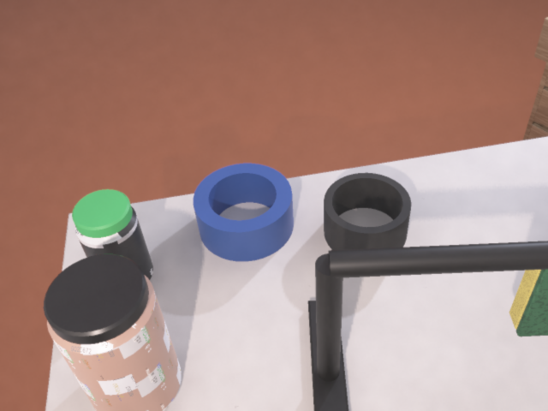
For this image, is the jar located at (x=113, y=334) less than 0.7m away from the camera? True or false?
true

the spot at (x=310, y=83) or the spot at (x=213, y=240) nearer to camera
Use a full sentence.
Of the spot at (x=310, y=83) and the spot at (x=213, y=240), the lower depth value goes to the spot at (x=213, y=240).

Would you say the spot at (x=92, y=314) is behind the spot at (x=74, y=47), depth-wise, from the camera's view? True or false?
false

